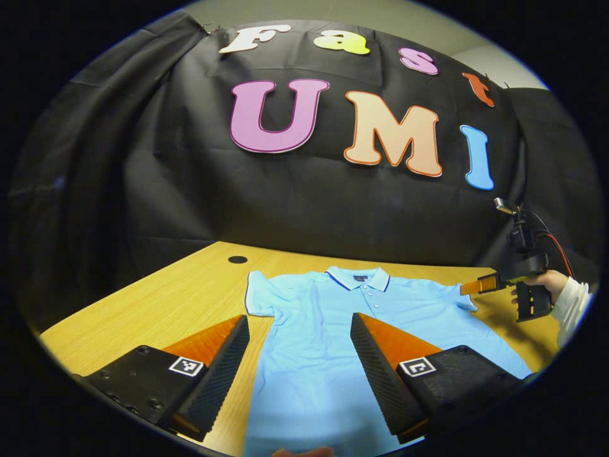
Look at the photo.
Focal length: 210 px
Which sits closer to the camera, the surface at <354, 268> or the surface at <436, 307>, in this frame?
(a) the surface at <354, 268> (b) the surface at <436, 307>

b

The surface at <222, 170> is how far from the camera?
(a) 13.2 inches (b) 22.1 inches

b

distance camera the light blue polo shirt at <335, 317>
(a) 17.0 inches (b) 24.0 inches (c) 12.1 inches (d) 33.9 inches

c

